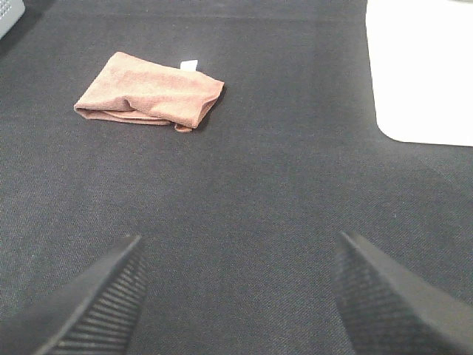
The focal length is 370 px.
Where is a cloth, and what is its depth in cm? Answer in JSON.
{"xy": [135, 90], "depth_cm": 52.9}
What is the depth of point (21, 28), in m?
0.70
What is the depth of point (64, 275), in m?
0.38
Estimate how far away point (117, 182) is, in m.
0.45
